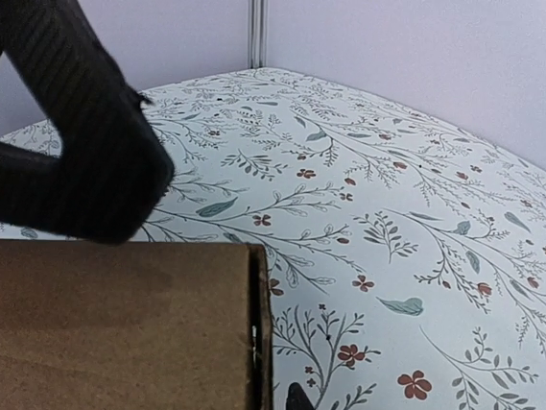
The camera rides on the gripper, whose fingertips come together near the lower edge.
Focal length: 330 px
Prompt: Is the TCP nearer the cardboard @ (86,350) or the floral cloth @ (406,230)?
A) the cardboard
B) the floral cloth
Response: A

